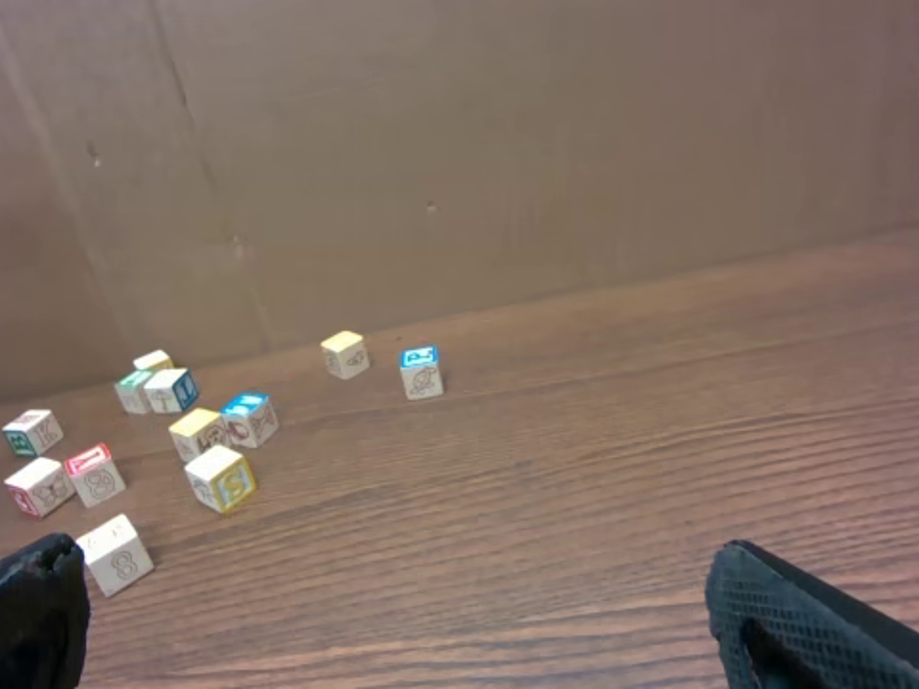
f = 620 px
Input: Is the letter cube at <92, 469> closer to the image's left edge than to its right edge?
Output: Yes.
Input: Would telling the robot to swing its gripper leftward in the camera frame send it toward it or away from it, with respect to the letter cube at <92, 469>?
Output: Toward it.
